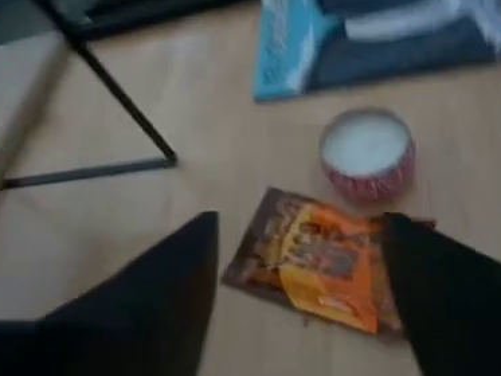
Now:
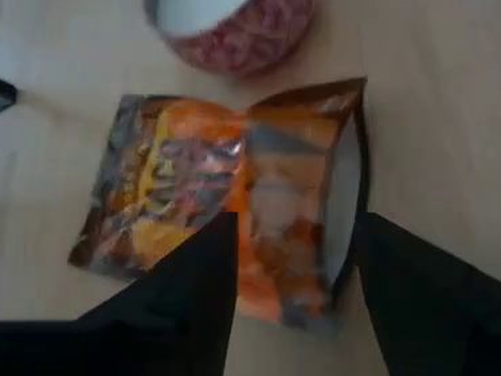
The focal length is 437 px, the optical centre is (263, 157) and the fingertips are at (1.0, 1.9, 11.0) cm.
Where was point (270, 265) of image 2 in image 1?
[375, 302]
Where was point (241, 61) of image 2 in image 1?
[368, 193]
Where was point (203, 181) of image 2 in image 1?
[333, 251]
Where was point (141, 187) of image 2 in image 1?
[284, 245]
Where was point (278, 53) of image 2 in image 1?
[387, 194]
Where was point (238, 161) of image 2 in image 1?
[363, 247]
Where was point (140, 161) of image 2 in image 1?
[283, 230]
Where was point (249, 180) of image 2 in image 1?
[368, 257]
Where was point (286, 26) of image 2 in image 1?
[397, 183]
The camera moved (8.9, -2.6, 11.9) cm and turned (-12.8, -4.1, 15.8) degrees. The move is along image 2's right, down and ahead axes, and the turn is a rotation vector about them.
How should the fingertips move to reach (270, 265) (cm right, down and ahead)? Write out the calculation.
Match in image 1: (375, 302)
Lens distortion: small
With the camera's turn undone = (375, 302) rotated by (12.8, 4.1, -15.8) degrees = (425, 164)
Parallax in x = 425 - 270 = 155 px
Pixels from centre = 425 - 263 = 162 px
Depth = (focal length * move right - pixels from centre * move ahead) / parallax = (437 * 8.9 - 162 * 11.9) / 155 = (3889.3 - 1927.8) / 155 = 1961.5 / 155 = 12.7 cm
Right of the camera = (x - centre x) * depth / focal length = (270 - 263) * 12.7 / 437 = 0.2 cm
Down from the camera = (y - centre y) * depth / focal length = (265 - 157) * 12.7 / 437 = 3.1 cm
Offset = (right, down, depth) - fingertips = (0.2, 3.1, 12.7) - (1.0, 1.9, 11.0) = (-0.8, 1.2, 1.7) cm
Would closing now pinch that exact spot? maybe
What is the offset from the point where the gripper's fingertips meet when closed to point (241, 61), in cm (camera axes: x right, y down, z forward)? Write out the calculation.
Match in image 1: (368, 193)
Lens distortion: small
With the camera's turn undone = (368, 193) rotated by (12.8, 4.1, -15.8) degrees = (396, 60)
Parallax in x = 396 - 241 = 155 px
Pixels from centre = 396 - 263 = 133 px
Depth = (focal length * move right - pixels from centre * move ahead) / parallax = (437 * 8.9 - 133 * 11.9) / 155 = (3889.3 - 1582.7) / 155 = 2306.6 / 155 = 14.9 cm
Right of the camera = (x - centre x) * depth / focal length = (241 - 263) * 14.9 / 437 = -0.8 cm
Down from the camera = (y - centre y) * depth / focal length = (61 - 157) * 14.9 / 437 = -3.3 cm
Offset = (right, down, depth) - fingertips = (-0.8, -3.3, 14.9) - (1.0, 1.9, 11.0) = (-1.8, -5.2, 3.9) cm
Would closing now pinch that exact spot? no
